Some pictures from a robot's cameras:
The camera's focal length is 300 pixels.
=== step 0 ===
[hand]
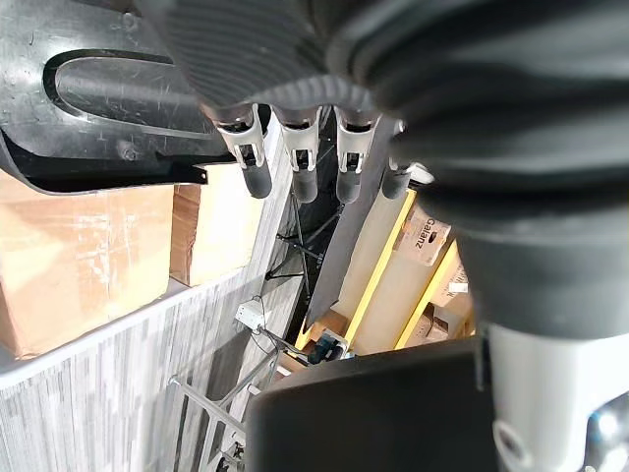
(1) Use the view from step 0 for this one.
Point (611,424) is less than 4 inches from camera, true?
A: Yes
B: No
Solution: A: Yes
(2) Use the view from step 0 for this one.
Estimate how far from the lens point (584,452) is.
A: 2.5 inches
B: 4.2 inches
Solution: A: 2.5 inches
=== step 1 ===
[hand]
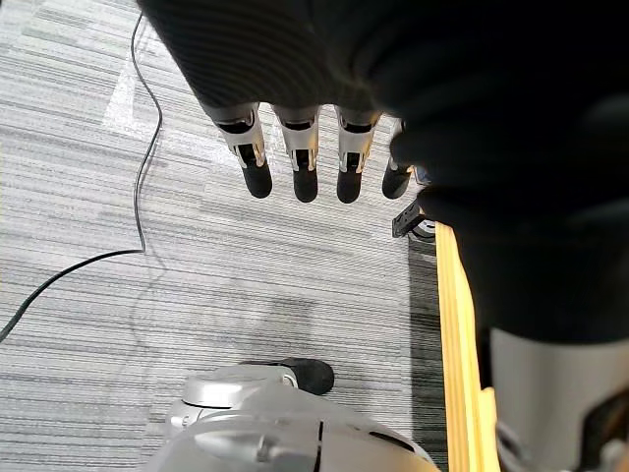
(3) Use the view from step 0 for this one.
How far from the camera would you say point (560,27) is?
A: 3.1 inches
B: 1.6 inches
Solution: B: 1.6 inches
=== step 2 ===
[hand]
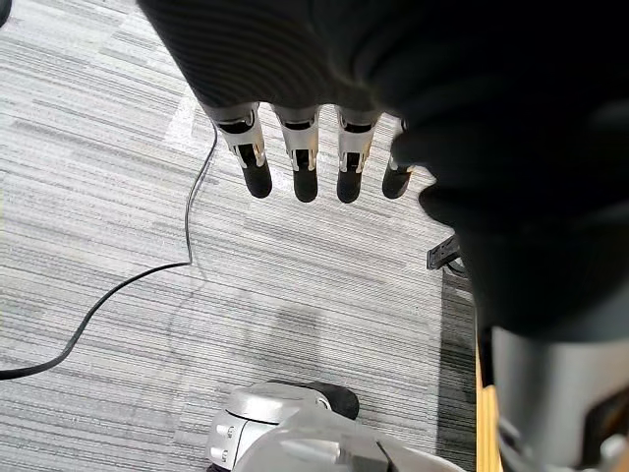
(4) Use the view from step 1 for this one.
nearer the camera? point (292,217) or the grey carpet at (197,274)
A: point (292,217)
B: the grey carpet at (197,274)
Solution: B: the grey carpet at (197,274)
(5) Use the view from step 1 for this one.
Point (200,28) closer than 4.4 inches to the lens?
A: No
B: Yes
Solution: B: Yes
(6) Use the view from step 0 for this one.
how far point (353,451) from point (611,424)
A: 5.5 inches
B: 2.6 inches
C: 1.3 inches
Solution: B: 2.6 inches
